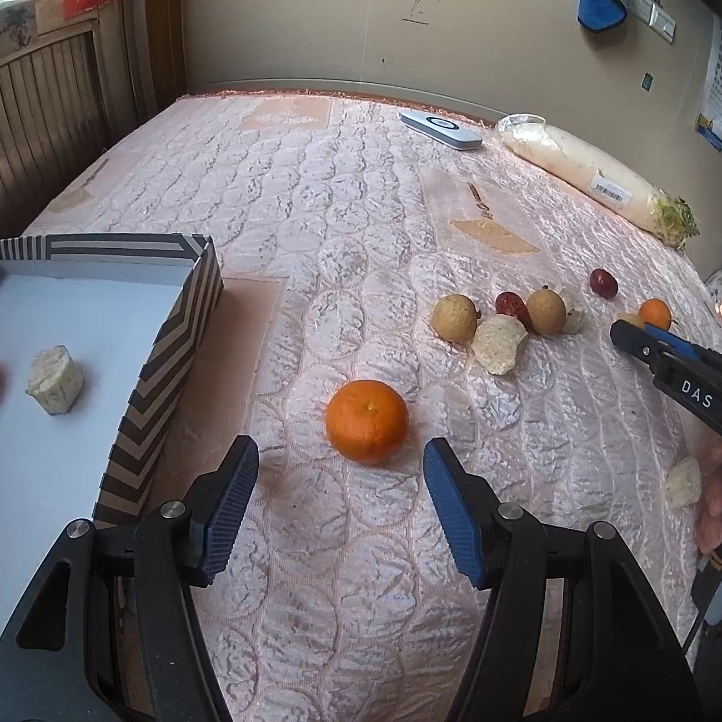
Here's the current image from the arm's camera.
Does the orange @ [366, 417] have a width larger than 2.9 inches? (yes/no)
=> no
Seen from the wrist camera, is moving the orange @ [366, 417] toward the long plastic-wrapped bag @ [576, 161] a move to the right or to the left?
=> right
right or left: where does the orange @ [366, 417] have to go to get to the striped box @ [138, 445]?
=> left
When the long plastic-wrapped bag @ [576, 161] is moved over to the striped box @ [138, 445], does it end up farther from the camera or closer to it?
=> closer
